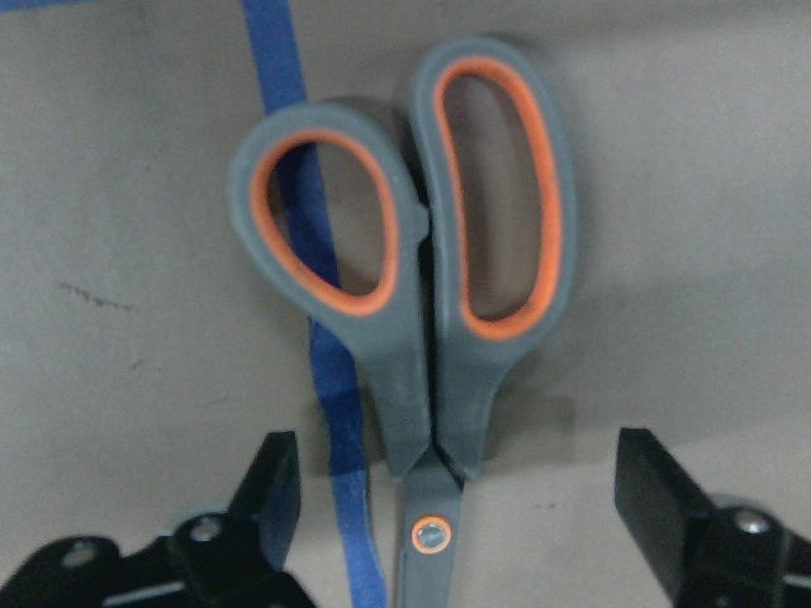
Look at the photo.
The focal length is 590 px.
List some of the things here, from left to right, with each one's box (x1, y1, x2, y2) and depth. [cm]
- gray orange scissors: [231, 38, 575, 608]; 14.6 cm
- blue tape strip: [242, 0, 386, 608]; 13.3 cm

